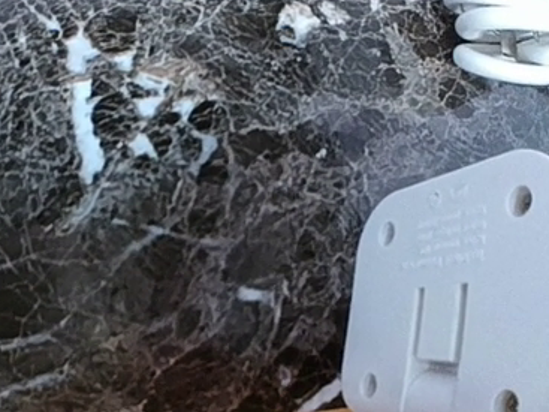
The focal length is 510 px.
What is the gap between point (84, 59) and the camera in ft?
0.39

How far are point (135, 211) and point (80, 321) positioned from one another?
0.03 meters

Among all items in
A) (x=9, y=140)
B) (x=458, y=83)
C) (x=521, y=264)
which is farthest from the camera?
(x=458, y=83)

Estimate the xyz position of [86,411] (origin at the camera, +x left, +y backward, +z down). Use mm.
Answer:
(45, -113, 51)

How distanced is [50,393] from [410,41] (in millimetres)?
160

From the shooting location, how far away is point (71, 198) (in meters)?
0.12

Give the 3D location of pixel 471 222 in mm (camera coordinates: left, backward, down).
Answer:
(-38, -94, 3)

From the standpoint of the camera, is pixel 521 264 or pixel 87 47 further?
pixel 87 47

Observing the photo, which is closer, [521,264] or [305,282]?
[521,264]

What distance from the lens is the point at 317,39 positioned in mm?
154

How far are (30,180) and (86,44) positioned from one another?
38 mm

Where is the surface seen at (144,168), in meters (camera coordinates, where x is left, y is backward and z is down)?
(0.032, -0.126, -0.010)

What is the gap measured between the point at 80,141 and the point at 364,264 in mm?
75

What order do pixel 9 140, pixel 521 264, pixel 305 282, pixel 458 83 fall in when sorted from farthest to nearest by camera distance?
pixel 458 83, pixel 305 282, pixel 9 140, pixel 521 264

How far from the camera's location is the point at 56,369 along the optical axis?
111mm

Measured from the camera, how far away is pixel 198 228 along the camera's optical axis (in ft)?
0.43

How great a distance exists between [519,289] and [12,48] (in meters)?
0.12

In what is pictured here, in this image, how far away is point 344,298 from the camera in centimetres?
15.1

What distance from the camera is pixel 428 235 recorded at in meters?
0.10

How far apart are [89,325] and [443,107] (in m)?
0.14

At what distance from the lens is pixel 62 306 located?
113 mm

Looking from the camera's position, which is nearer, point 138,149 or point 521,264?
point 521,264

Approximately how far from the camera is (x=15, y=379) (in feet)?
0.35
